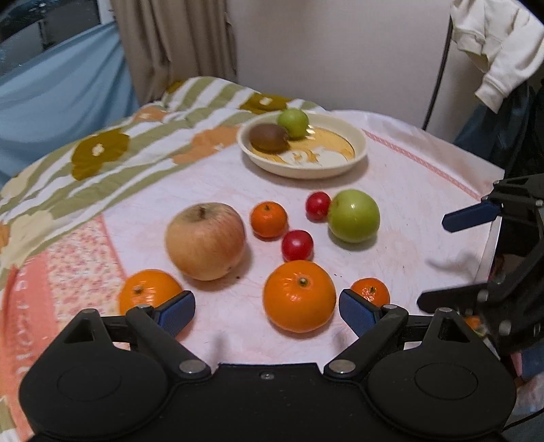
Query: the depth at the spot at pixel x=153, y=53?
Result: That's 86.9 cm.
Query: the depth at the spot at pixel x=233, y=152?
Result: That's 38.4 cm.
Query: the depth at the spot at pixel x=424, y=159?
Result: That's 37.0 cm.
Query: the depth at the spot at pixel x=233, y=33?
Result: That's 111.2 cm.
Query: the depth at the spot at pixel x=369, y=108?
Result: That's 92.6 cm.
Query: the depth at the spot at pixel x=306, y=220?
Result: That's 28.1 cm.
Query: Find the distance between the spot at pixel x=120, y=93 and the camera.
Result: I'd estimate 109.0 cm.
